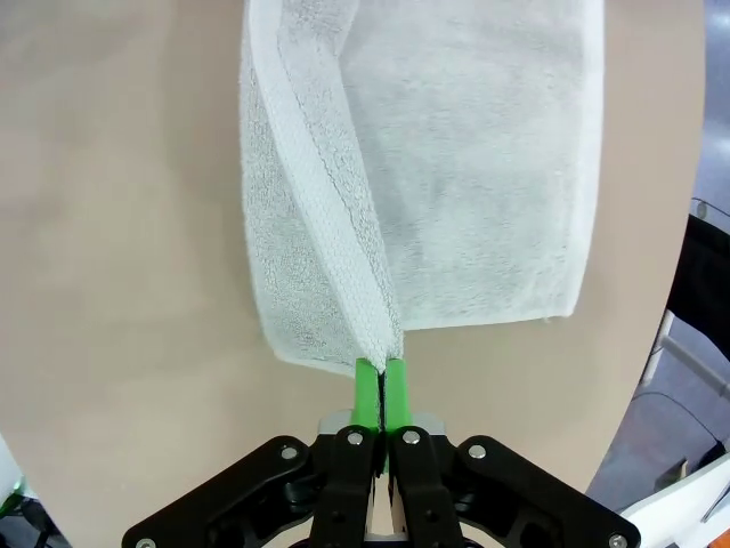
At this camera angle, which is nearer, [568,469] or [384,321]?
[384,321]

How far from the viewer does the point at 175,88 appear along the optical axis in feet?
0.605

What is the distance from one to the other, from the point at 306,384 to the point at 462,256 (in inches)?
5.07

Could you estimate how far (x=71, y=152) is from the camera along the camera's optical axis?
18.4cm

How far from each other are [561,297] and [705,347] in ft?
7.109

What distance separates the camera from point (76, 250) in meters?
0.206

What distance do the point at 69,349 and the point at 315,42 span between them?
24.5 centimetres

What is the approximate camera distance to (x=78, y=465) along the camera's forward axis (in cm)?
26.5

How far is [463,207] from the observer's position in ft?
0.768

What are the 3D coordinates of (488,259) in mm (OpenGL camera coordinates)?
(76, 15, -250)

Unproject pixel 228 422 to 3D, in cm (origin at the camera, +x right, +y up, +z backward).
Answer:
(-9.6, -9.7, -26.7)

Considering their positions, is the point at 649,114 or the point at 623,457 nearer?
the point at 649,114

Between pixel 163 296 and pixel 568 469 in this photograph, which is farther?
pixel 568 469

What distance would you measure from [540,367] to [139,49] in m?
0.338

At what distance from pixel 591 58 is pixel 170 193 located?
26.6 centimetres

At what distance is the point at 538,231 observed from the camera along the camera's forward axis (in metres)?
0.248

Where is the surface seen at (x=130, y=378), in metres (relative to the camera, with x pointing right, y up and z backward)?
(-0.159, -0.064, -0.242)

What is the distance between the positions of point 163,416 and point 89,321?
3.33 inches

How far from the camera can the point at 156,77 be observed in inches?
7.08

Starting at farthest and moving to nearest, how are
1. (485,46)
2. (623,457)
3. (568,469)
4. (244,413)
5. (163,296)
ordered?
(623,457) → (568,469) → (244,413) → (163,296) → (485,46)

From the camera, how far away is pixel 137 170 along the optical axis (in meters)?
0.197

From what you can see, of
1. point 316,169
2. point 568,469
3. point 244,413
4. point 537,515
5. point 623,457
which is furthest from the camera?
point 623,457

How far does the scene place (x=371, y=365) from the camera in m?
0.143
